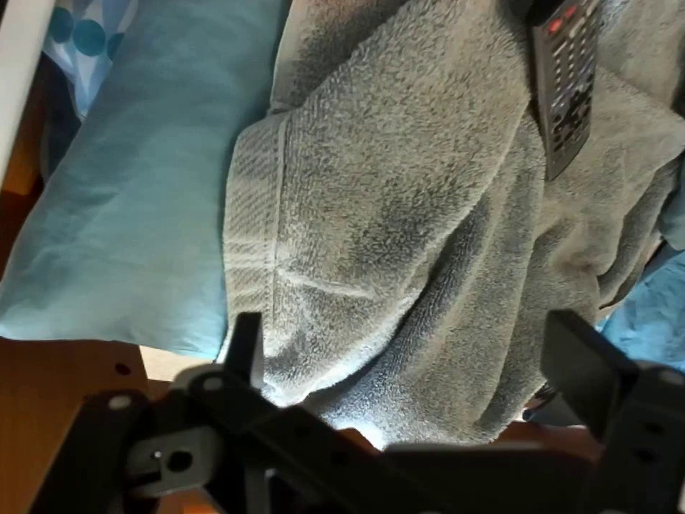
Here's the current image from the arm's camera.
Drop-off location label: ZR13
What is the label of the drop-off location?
The drop-off location is labelled ZR13.
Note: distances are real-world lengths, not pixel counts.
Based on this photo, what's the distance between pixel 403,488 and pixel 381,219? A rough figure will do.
About 18 centimeters.
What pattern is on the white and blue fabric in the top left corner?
Blue rounded dots
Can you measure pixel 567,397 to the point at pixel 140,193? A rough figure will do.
About 18 centimeters.
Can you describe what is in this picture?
A robot gripper is above a crumpled grey towel with a dark remote control on it, beside a blue-green pillow or cushion.
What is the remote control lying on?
The grey towel
